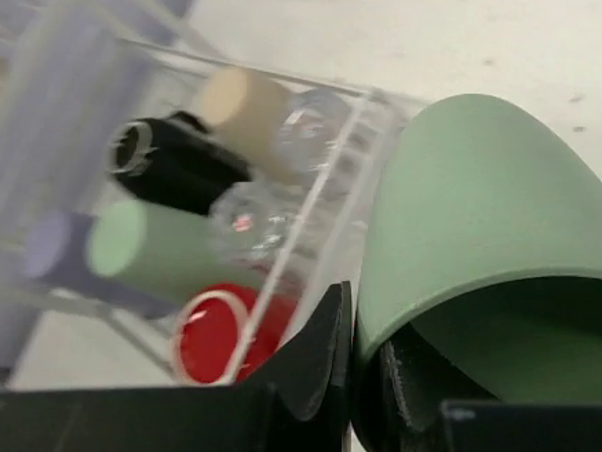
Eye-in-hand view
Question: Where along the depth axis is the surface at (418, 201), counting from the camera?
Answer: around 12.2 centimeters

Question: Need to know the nearer one: the surface at (65, 124) or the surface at (590, 31).
Answer: the surface at (590, 31)

Question: For this photo, is the surface at (278, 296) or the surface at (394, 223) closer to the camera?
Answer: the surface at (394, 223)

